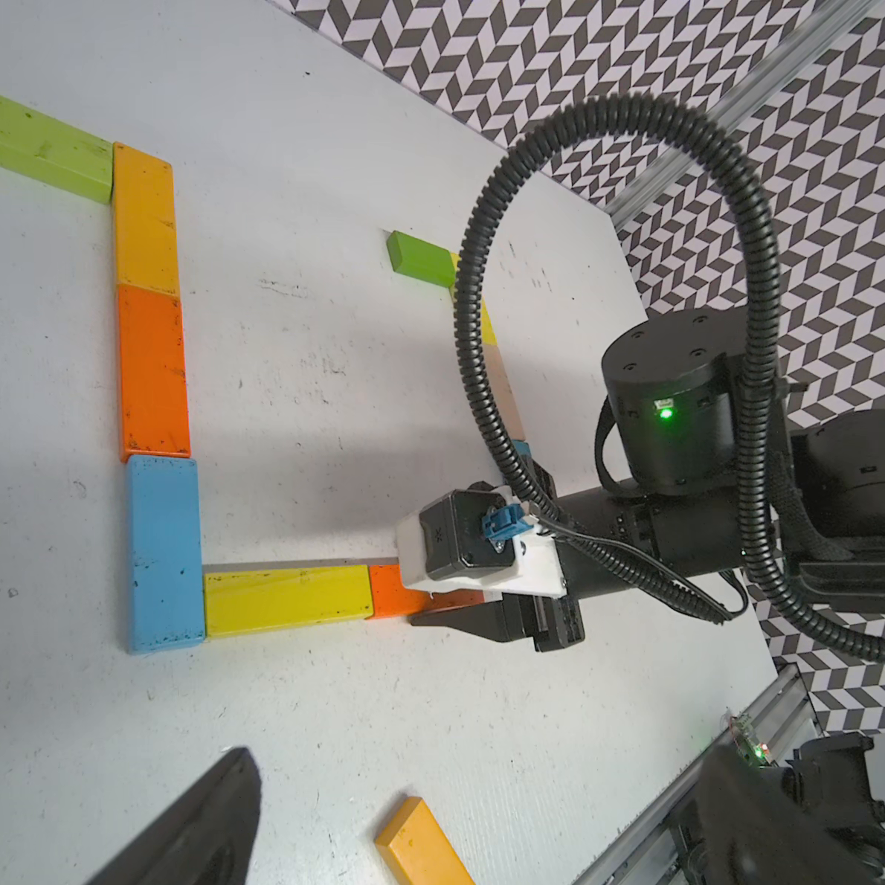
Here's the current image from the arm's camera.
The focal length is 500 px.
Q1. Need the vertical delta between the gripper's pointing axis and the orange block seen at <149, 314> in gripper coordinates.
[A] down: 3.9 cm
[B] up: 3.9 cm
A1. [B]

Q2. From where the fingers are now, what move reaches the green block seen at <6, 134>? Give all three directions.
[A] left: 22.1 cm; up: 11.6 cm; forward: 22.9 cm
[B] right: 22.1 cm; up: 11.6 cm; forward: 22.9 cm
[C] left: 22.1 cm; down: 11.6 cm; forward: 22.9 cm
[D] right: 22.1 cm; down: 11.6 cm; forward: 22.9 cm
A2. [A]

Q3. Horizontally speaking, is the blue block seen at <164, 522> right of the tool tip?
[A] No
[B] Yes
A3. [A]

Q4. Along the line the hand is pointing, how far ahead of the fingertips does the blue block seen at <164, 522> lie?
[A] 25.8 cm
[B] 14.0 cm
A4. [B]

Q5. After going 30 cm forward, am I still short of the orange block seen at <149, 314>?
[A] No
[B] Yes
A5. [A]

Q6. On which side, left or right, of the fingers is the orange block seen at <149, 314>?
[A] right
[B] left
A6. [B]

